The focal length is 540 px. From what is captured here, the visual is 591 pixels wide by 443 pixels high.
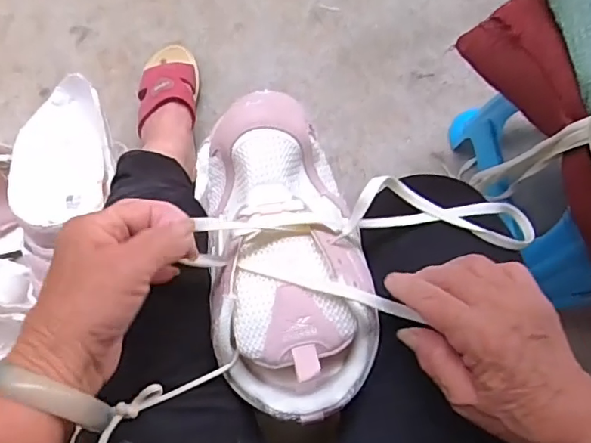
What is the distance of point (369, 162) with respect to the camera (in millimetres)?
815

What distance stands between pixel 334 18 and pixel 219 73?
202mm

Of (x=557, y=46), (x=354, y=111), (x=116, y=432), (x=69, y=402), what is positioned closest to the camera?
(x=69, y=402)

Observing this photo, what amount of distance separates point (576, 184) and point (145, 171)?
0.41m

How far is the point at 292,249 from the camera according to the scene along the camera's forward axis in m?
0.37

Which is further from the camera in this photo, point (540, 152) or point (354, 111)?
point (354, 111)

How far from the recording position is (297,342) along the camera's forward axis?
0.35 metres

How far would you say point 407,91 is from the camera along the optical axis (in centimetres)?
85.5

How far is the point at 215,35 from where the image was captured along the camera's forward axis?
85.9 cm

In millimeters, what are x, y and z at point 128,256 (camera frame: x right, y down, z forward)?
(-83, 17, 269)

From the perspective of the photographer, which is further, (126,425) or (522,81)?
(522,81)

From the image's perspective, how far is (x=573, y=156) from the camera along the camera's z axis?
509mm

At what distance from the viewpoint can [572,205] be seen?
1.688ft

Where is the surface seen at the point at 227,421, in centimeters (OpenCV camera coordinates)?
(-4.6, 13.7, 37.2)

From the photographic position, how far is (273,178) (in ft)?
1.23

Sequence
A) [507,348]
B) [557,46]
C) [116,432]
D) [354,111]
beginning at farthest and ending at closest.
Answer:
[354,111]
[557,46]
[116,432]
[507,348]

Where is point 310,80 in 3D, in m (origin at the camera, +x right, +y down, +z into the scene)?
(0.024, -0.217, 0.835)

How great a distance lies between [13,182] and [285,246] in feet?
1.30

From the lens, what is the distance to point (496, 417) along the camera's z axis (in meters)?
0.29

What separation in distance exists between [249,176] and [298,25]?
1.835 ft

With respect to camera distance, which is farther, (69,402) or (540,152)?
(540,152)

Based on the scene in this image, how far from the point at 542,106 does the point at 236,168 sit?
0.33 m

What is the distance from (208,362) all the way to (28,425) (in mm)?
137
